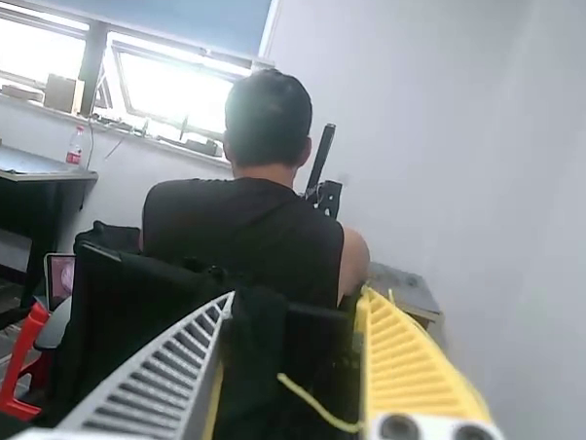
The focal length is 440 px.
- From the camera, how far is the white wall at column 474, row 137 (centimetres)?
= 216.4
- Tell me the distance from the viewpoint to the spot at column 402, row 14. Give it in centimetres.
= 222.8
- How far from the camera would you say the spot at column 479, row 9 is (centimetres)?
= 215.0
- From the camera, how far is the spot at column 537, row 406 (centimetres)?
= 133.1
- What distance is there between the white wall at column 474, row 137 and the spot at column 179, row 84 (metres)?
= 1.636
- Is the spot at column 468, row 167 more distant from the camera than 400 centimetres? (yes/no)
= no
